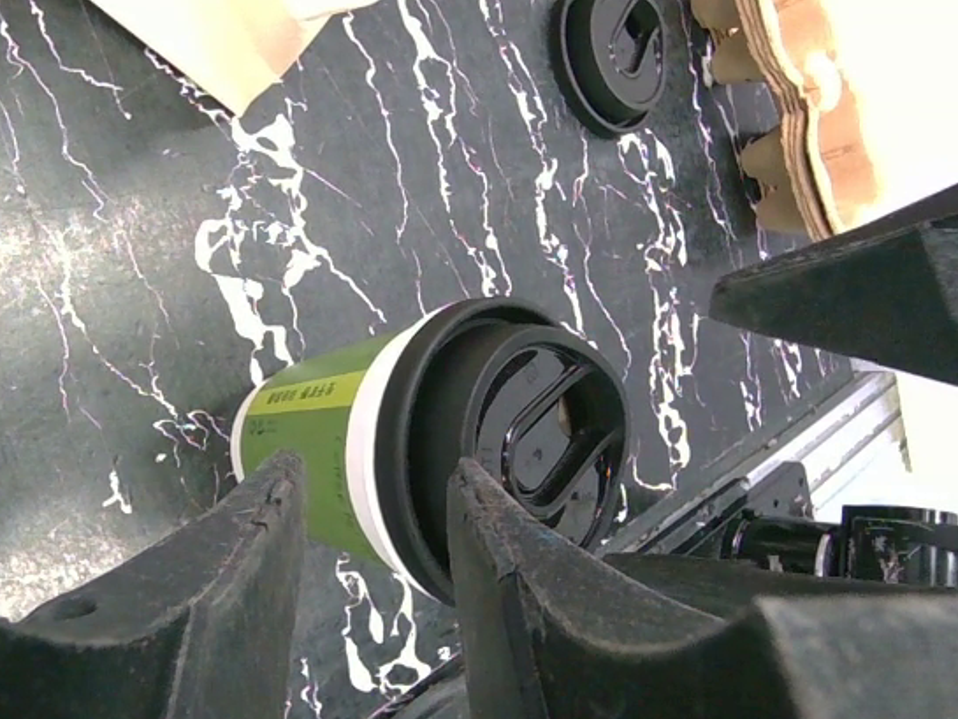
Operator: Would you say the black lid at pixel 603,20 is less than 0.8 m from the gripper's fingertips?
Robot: yes
